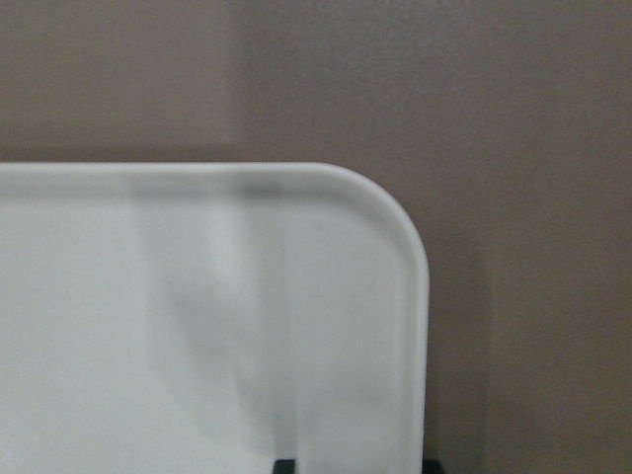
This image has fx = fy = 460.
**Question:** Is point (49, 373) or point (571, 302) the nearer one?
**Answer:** point (571, 302)

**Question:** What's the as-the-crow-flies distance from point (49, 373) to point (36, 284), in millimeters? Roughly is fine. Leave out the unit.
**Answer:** 31

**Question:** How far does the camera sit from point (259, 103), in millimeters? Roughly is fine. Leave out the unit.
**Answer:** 143

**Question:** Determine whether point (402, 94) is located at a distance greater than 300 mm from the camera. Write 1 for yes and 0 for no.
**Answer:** 0

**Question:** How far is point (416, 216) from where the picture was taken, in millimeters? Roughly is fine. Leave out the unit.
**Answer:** 138

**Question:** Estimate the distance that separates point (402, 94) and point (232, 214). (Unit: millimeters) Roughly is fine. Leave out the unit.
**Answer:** 63

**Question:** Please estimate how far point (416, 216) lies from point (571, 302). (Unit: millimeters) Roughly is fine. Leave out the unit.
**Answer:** 52

